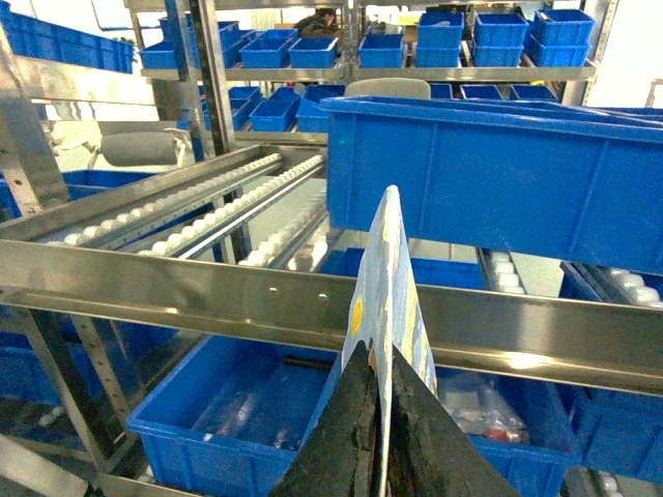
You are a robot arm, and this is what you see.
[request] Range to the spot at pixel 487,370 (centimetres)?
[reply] 46.3 cm
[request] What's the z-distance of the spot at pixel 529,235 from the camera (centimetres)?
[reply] 54.1 cm
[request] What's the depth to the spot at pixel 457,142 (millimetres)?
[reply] 508 mm
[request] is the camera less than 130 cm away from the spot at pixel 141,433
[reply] Yes
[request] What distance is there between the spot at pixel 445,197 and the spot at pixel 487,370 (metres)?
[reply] 0.222 m
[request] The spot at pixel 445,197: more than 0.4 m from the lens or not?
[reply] Yes
